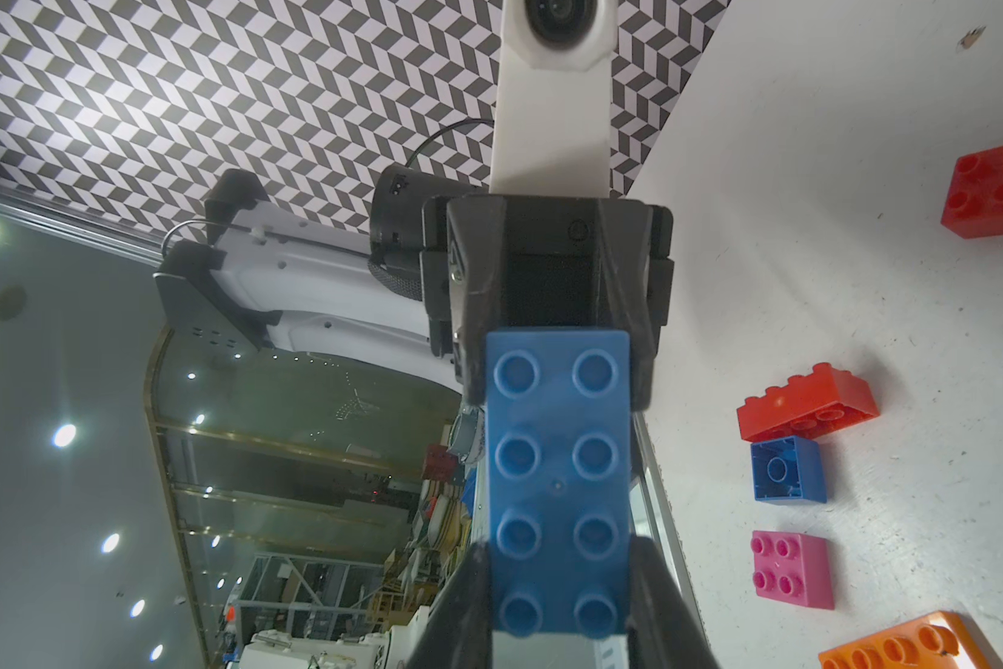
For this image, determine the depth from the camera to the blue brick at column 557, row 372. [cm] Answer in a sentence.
The blue brick at column 557, row 372 has a depth from the camera of 8.9 cm.
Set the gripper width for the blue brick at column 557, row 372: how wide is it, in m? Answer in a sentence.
Measured across, the blue brick at column 557, row 372 comes to 0.030 m.
